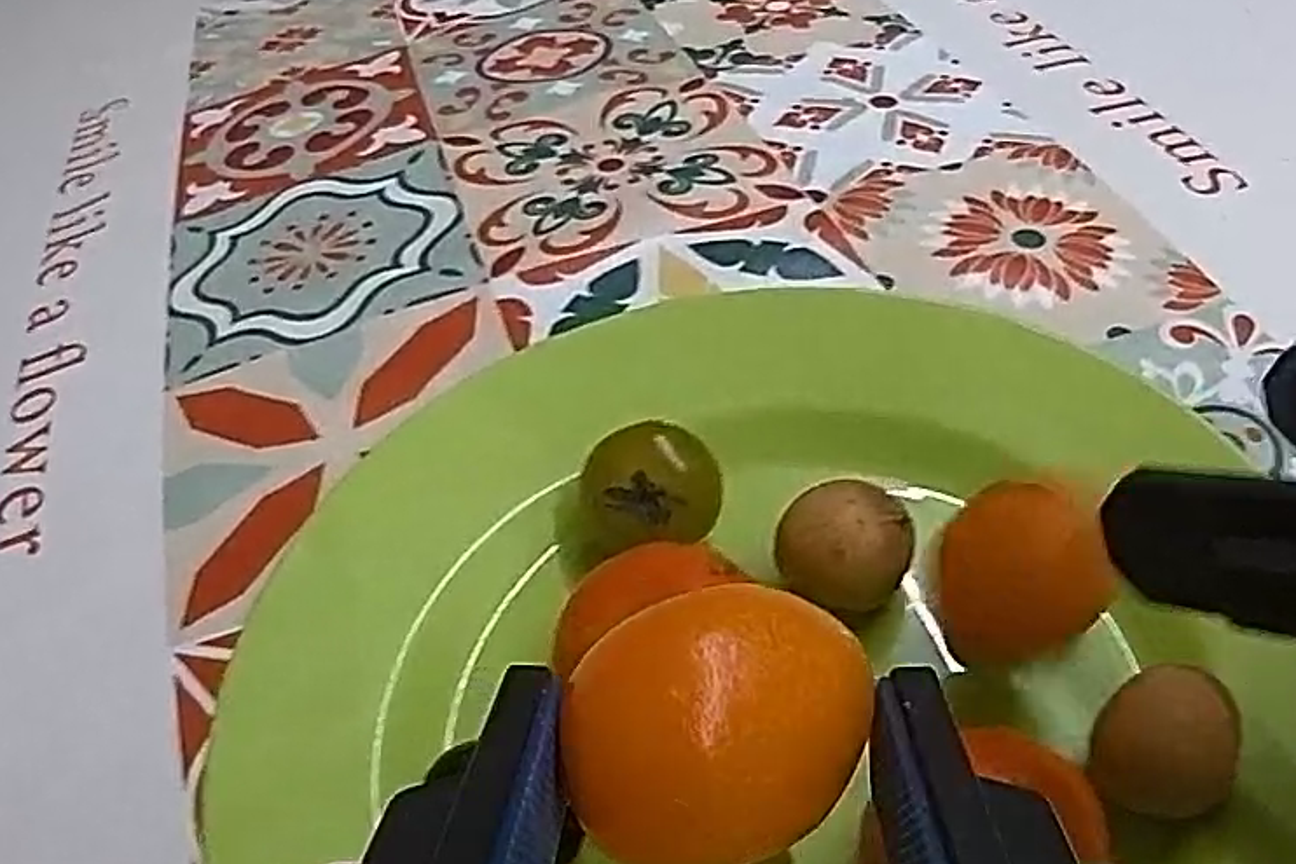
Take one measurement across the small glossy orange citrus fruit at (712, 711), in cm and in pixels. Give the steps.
Actual size ≈ 2.9 cm
Edges: (684, 594), (748, 862)
Size in pixels = √((748 − 684)² + (862 − 594)²) = 276 px
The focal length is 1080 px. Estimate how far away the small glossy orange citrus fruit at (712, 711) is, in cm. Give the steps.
Depth = focal length × actual size / size in pixels = 1080 × 2.9 / 276 = 11.3 cm
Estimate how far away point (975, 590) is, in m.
0.188
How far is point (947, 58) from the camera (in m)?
0.384
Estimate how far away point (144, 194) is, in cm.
35.5
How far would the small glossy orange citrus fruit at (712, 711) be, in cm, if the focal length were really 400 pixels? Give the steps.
Depth = focal length × actual size / size in pixels = 400 × 2.9 / 276 = 4.2 cm
